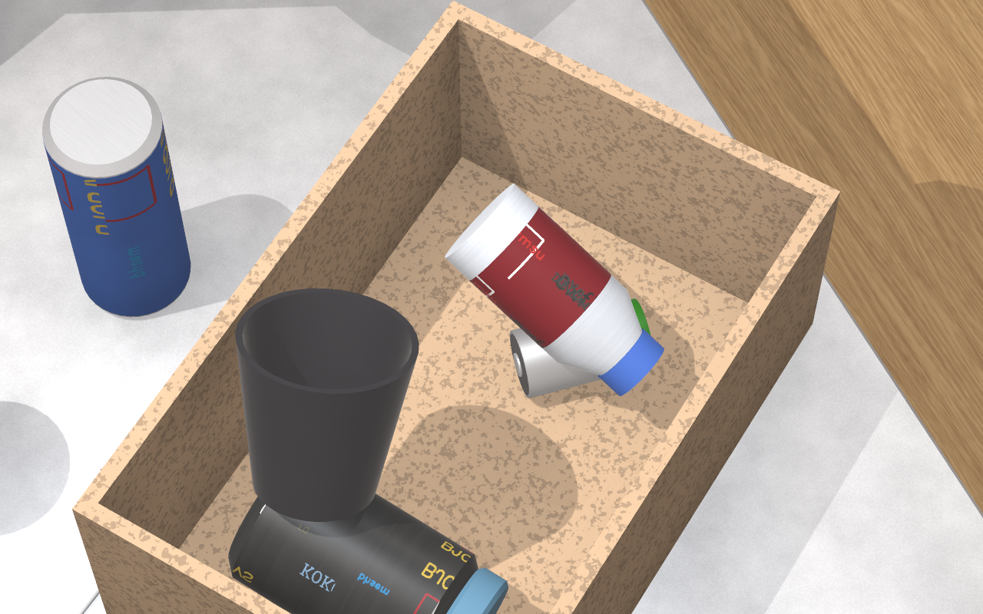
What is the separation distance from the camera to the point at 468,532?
4.041 ft

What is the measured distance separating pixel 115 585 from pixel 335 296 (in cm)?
15.8

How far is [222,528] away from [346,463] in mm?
141

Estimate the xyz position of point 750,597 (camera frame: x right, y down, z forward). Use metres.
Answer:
(0.117, 0.132, 1.219)

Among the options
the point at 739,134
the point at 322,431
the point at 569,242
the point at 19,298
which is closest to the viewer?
the point at 322,431

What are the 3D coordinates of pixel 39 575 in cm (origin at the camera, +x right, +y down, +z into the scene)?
(-20.6, 12.2, 122.5)

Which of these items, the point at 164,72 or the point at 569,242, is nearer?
the point at 569,242

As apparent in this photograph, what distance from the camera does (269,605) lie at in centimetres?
108.8

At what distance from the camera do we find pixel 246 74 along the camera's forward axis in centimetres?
136.0

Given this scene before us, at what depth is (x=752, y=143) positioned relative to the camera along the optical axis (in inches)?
86.32

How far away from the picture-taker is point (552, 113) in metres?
1.25

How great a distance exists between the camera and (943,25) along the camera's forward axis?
2.25 meters

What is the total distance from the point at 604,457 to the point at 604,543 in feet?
0.50

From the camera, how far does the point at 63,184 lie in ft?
3.92

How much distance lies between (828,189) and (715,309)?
4.89 inches

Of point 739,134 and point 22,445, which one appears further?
point 739,134

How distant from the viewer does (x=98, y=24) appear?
1.38 m

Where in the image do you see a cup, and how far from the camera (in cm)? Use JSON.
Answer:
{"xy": [315, 428], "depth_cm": 109.6}
